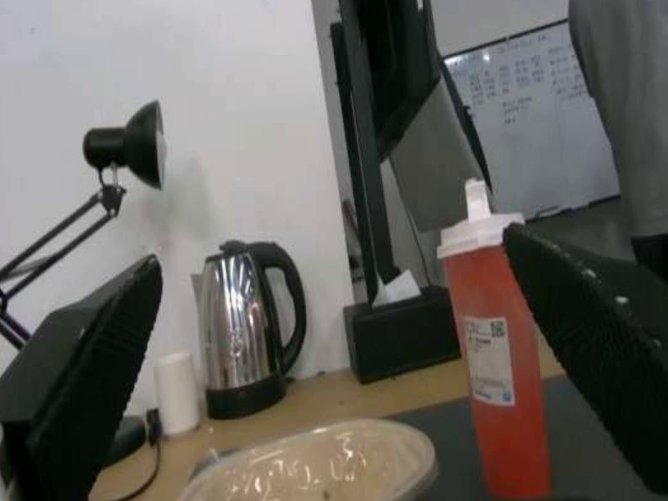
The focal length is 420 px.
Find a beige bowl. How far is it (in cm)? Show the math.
Location: (364, 464)
Edges: (194, 478), (434, 459)
Apparent span = √((434 − 194)² + (478 − 459)²) = 241 px
Actual span ≈ 21.1 cm
Depth = focal length × actual span ÷ apparent span = 420 × 21.1 ÷ 241 = 36.8 cm
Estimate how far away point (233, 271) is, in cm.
77.0
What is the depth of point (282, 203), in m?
0.900
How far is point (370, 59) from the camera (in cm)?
112.6
